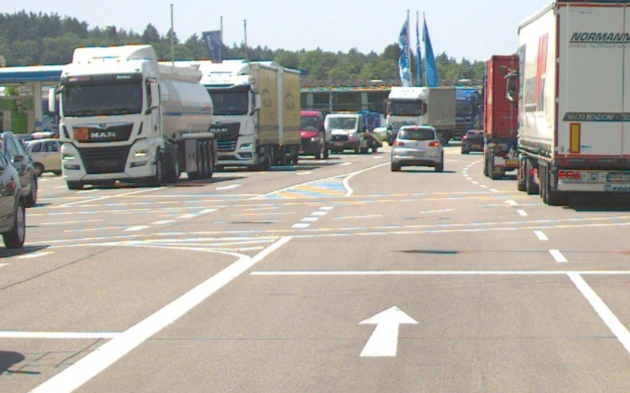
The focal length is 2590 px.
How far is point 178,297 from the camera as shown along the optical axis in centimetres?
2407

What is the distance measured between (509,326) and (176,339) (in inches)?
107

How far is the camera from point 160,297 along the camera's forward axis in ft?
78.8

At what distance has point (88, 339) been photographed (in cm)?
1946

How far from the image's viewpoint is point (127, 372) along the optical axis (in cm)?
1669

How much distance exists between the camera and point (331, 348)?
61.2 feet

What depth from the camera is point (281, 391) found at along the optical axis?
1560 cm

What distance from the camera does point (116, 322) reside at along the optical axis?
21.1 m

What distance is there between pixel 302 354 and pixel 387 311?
4212mm

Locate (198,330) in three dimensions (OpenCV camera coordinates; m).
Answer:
(-0.91, 1.04, 20.35)

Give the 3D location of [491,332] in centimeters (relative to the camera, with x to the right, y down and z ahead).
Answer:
(136, 105, 2000)

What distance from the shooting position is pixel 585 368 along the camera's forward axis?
1696 cm

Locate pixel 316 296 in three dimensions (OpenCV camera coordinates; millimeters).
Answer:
(11, 928, 24290)

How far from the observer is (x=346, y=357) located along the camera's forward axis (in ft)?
58.7

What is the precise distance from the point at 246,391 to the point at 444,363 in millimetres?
2135
